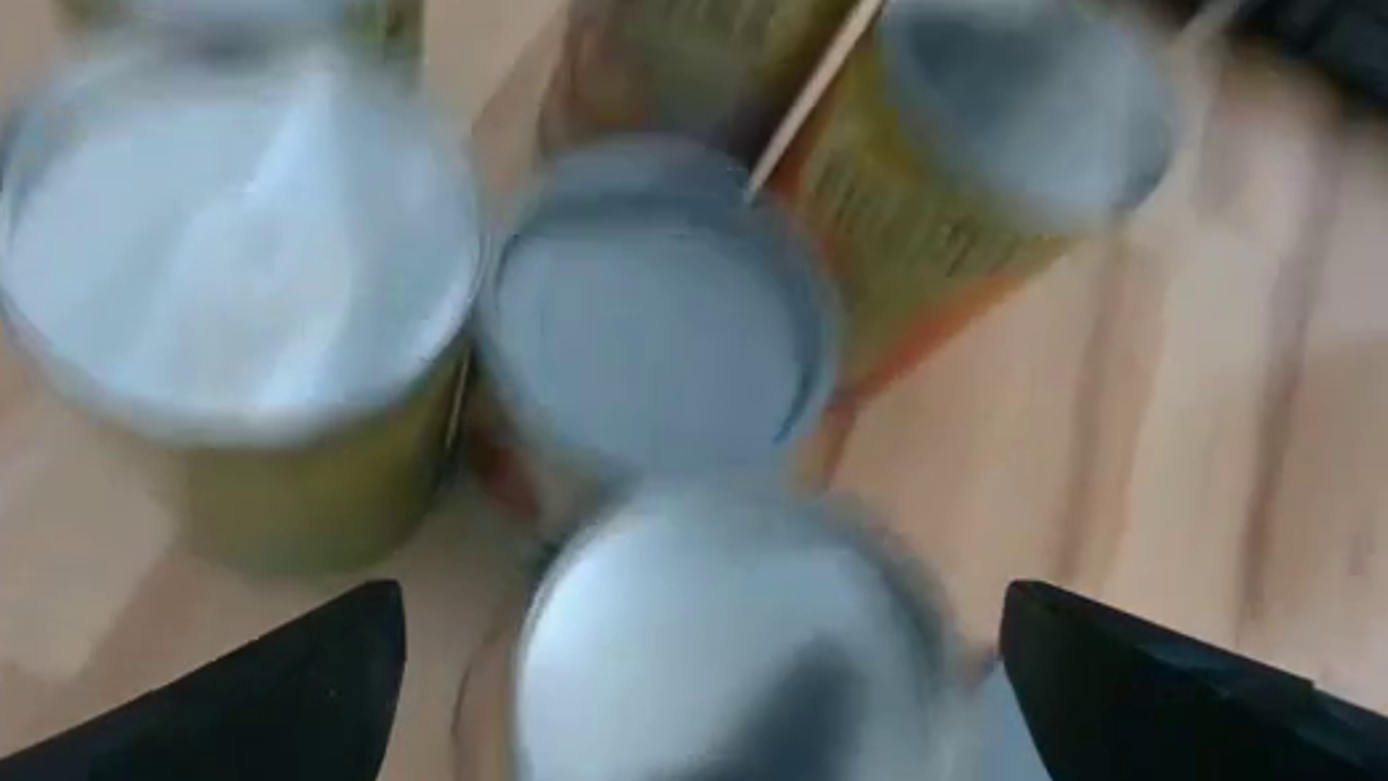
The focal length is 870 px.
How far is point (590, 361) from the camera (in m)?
0.148
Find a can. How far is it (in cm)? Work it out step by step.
Pixel: (230, 217)
Endpoints: (99, 419), (437, 122)
Span in the image = sqrt((437 - 99)**2 + (419 - 122)**2) = 450 px
Physical span ~ 6.4 cm
Depth = focal length * physical span / span in the image = 870 * 6.4 / 450 = 12.4 cm
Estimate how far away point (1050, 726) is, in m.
0.097
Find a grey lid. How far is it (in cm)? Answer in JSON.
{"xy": [395, 187], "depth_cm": 12.7}
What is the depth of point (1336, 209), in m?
0.345
